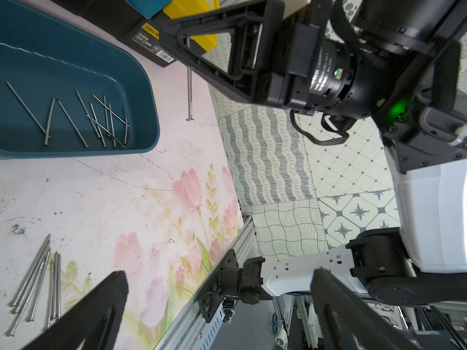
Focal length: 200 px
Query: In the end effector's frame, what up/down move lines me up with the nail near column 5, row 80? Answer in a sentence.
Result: In the tool frame, the vertical correction needed to align with the nail near column 5, row 80 is 71 mm up.
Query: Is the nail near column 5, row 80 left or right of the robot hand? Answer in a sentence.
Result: Relative to my fingers, the nail near column 5, row 80 is on my left.
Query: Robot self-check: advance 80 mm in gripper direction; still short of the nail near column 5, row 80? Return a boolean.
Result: True
